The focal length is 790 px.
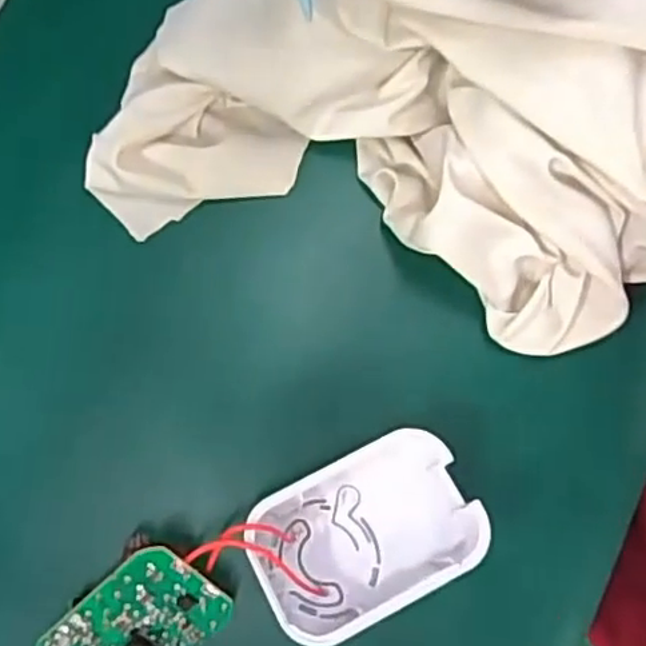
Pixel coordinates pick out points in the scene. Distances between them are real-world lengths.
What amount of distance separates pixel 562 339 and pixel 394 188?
0.260 feet

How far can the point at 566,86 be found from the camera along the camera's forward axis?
0.258 metres

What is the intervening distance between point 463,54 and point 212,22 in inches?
3.51

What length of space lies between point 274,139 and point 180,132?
36 millimetres

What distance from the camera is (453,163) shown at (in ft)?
0.878

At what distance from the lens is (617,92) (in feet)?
0.848

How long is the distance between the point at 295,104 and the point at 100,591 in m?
0.177

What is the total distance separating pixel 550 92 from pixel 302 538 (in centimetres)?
16.6

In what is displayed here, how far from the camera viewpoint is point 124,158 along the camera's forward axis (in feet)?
0.916

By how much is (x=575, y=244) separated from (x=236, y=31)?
13.7cm

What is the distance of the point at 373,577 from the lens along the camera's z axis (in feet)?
0.899

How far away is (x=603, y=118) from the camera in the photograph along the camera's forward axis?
0.848ft

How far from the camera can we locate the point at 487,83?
0.257 m

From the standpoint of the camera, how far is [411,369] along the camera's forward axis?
31.5cm

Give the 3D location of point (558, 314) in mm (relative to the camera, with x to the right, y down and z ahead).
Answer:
(80, -5, 291)

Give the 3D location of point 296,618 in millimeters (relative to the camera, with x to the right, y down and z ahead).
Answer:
(-10, 94, 266)

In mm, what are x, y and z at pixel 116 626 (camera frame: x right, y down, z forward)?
(-66, 93, 250)

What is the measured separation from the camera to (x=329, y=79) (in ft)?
0.912
